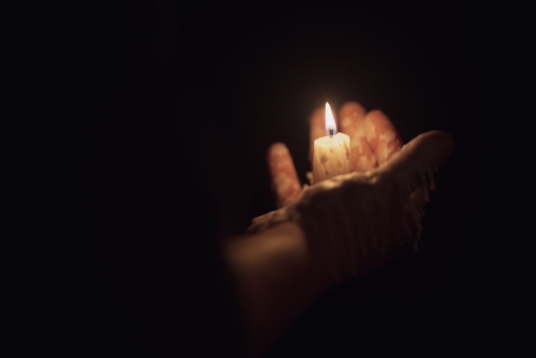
Q1. Compared to 1 centimeter, is the candle at x=330, y=151 wider? True or false?
A1. true

Q2. In the real world, how long is the candle at x=330, y=151 in cm?
A2. Around 4.3 centimeters, longest side.

Q3. In this picture, how far from the camera is the candle at x=330, y=151 in cm?
A3. About 26.3 centimeters.

